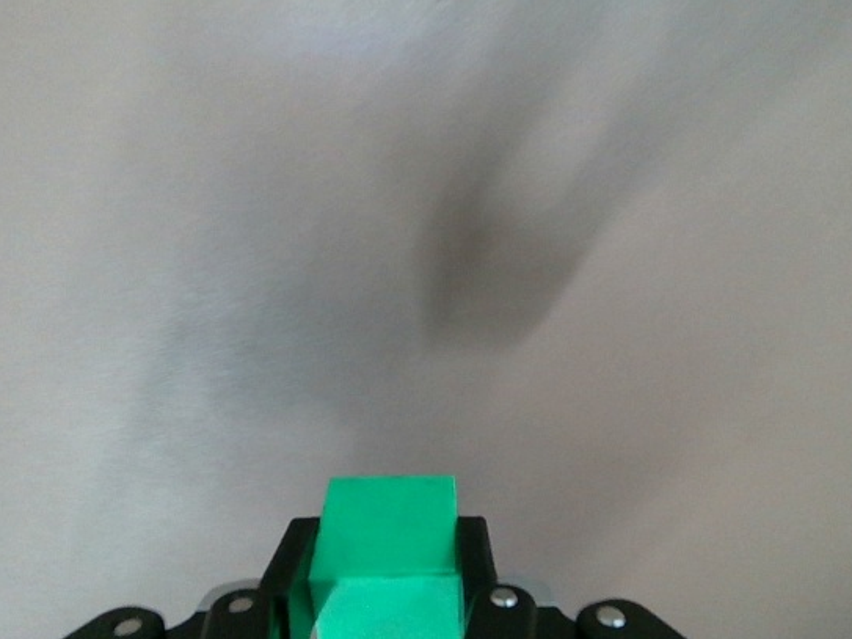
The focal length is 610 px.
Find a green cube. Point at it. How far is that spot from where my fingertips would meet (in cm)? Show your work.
Where the fingertips would meet: pixel (387, 548), depth ≈ 16.4 cm
Green cube: pixel (385, 592), depth ≈ 13.6 cm
Ahead = object depth − fingertip depth = 13.6 − 16.4 = -2.8 cm
Right of the fingertips ≈ 0.1 cm
Down from the fingertips ≈ 0.0 cm
Straight-line distance = √(ahead² + right² + down²) = √((-2.8)² + 0.1² + 0.0²) = 2.8 cm
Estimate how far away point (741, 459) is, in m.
0.264
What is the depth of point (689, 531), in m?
0.283
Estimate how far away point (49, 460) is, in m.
0.249
